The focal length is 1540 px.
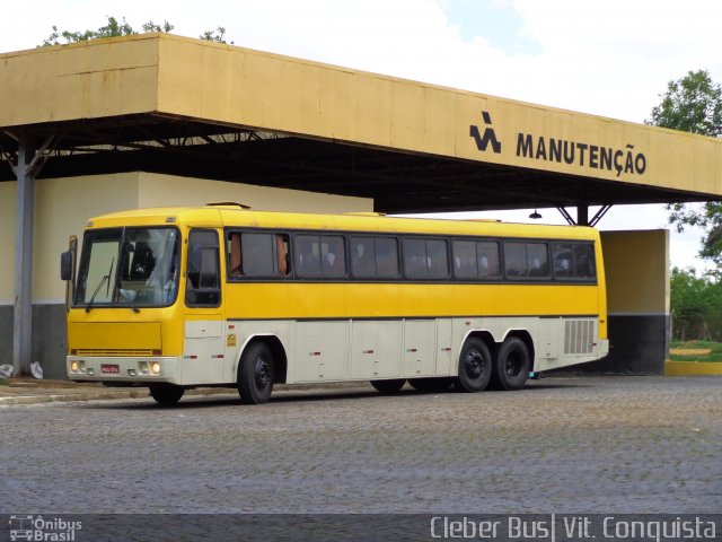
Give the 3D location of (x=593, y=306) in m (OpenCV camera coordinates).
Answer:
(4.63, 0.71, 30.55)

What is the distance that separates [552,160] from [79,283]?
48.9 ft

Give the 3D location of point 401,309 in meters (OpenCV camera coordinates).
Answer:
(0.69, 0.67, 26.48)

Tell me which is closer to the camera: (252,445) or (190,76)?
(252,445)

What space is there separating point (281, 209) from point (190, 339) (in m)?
9.58

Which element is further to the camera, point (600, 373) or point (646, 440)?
point (600, 373)

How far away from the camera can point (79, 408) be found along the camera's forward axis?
23.2 m

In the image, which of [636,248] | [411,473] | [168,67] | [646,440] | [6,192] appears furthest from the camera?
[636,248]

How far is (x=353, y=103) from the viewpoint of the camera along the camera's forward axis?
29.8 meters

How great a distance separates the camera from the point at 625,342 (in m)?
41.4

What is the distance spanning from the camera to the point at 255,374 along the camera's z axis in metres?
23.8

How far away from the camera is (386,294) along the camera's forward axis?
86.1 ft

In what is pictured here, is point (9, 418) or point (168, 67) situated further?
point (168, 67)

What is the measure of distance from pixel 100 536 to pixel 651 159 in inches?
1210

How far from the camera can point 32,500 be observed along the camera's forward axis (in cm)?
1121

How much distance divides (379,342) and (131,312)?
4.98 m

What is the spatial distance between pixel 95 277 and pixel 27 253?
252 inches

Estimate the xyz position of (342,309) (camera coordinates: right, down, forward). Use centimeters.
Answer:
(-31, 64, 2534)

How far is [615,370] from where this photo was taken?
41.5 m

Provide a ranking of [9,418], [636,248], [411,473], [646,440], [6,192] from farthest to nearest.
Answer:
[636,248]
[6,192]
[9,418]
[646,440]
[411,473]

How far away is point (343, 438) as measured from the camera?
16656mm

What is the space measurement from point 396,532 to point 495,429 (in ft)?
27.3

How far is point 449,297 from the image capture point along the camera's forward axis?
90.2ft
